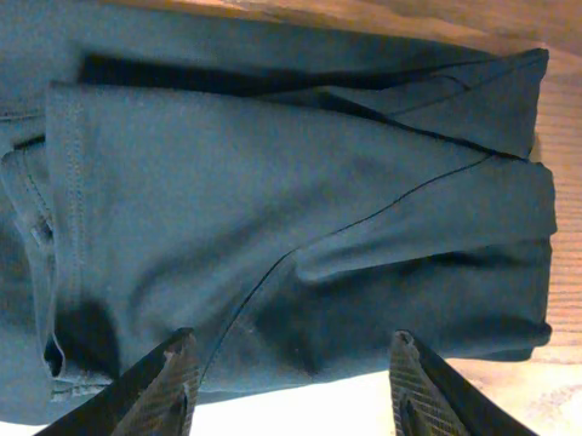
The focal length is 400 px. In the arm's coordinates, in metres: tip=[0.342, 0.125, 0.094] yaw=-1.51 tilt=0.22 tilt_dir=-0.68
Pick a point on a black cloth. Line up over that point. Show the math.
Black cloth: at (256, 182)
Where the gripper would land: (267, 242)
Offset right in the picture ≈ -0.004 m
Offset up in the picture ≈ 0.028 m
Picture right, in the arm's axes = (cos(yaw), sin(yaw)) = (cos(-1.51), sin(-1.51)) = (0.061, -0.998)
Picture up, in the arm's axes = (-sin(yaw), cos(yaw)) = (0.998, 0.061)
Move = offset right × picture right + offset up × picture up = -0.004 × (0.061, -0.998) + 0.028 × (0.998, 0.061) = (0.028, 0.006) m
Goal = tip + move = (0.342, 0.125) + (0.028, 0.006) = (0.370, 0.131) m
Distance to move = √(0.028² + 0.006²) = 0.029 m
Lined up before moving (within 0.02 m)? 0.029 ≥ 0.02, so no
